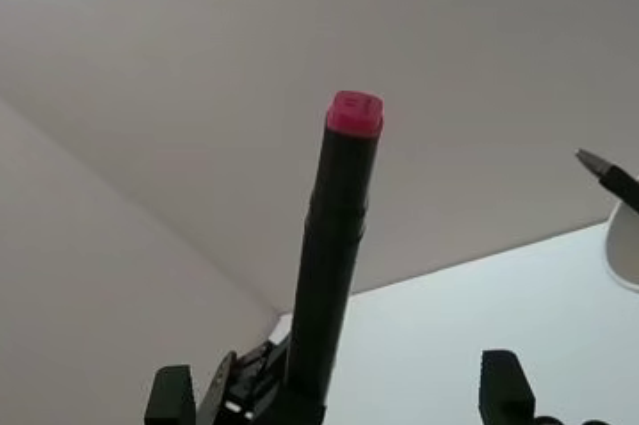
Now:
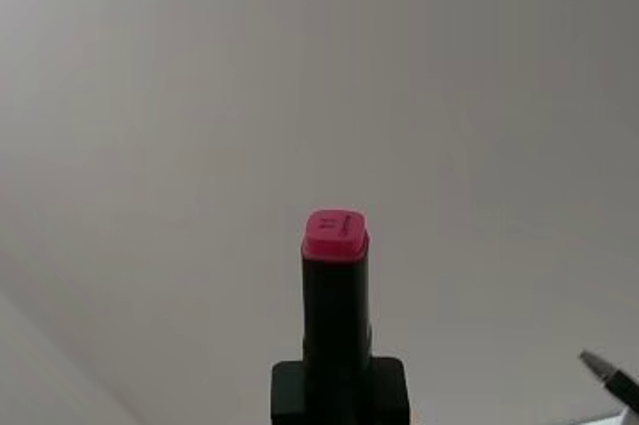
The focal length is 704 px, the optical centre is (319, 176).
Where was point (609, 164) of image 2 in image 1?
out of view
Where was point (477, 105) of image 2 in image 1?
out of view
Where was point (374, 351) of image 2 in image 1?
[392, 173]
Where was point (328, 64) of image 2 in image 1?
out of view
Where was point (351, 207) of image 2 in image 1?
[356, 33]
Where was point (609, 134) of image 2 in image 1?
out of view
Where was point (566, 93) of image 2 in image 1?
out of view
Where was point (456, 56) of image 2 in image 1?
out of view
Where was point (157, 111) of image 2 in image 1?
out of view
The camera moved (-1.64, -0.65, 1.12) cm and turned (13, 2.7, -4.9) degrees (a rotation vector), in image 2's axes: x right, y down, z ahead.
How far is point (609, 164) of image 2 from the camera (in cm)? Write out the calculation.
In image 1: out of view, so can't triangulate
Depth ≈ 38.6 cm
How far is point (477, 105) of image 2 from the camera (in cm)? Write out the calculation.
In image 1: out of view, so can't triangulate
Depth ≈ 40.5 cm
